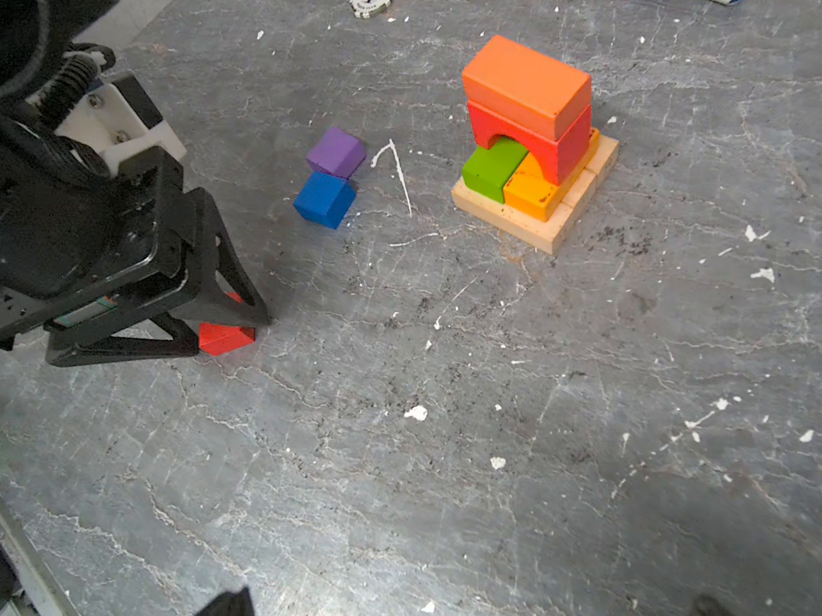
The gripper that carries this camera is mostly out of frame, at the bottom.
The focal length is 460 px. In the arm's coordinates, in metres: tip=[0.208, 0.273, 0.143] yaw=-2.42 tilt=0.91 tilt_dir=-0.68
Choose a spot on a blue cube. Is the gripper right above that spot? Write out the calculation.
Blue cube: at (324, 200)
Going straight down, the gripper lands at: (521, 590)
Offset right in the image ≈ -0.118 m
Offset up in the image ≈ 0.220 m
Image right, in the arm's axes = (cos(yaw), sin(yaw)) = (cos(-2.42), sin(-2.42)) = (-0.751, -0.661)
Image up, in the arm's axes = (-sin(yaw), cos(yaw)) = (0.661, -0.751)
Move = offset right × image right + offset up × image up = -0.118 × (-0.751, -0.661) + 0.220 × (0.661, -0.751) = (0.234, -0.087) m
Goal = tip + move = (0.208, 0.273) + (0.234, -0.087) = (0.442, 0.186) m
Length of the move = √(0.234² + (-0.087)²) = 0.250 m
Lined up (within 0.02 m)? 0.250 ≥ 0.02, so no
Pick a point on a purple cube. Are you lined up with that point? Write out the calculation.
Purple cube: at (337, 154)
Going straight down, the gripper lands at: (521, 590)
Offset right in the image ≈ -0.112 m
Offset up in the image ≈ 0.256 m
Image right, in the arm's axes = (cos(yaw), sin(yaw)) = (cos(-2.42), sin(-2.42)) = (-0.751, -0.661)
Image up, in the arm's axes = (-sin(yaw), cos(yaw)) = (0.661, -0.751)
Move = offset right × image right + offset up × image up = -0.112 × (-0.751, -0.661) + 0.256 × (0.661, -0.751) = (0.253, -0.118) m
Goal = tip + move = (0.208, 0.273) + (0.253, -0.118) = (0.461, 0.155) m
Length of the move = √(0.253² + (-0.118)²) = 0.279 m
Lined up (within 0.02 m)? 0.279 ≥ 0.02, so no
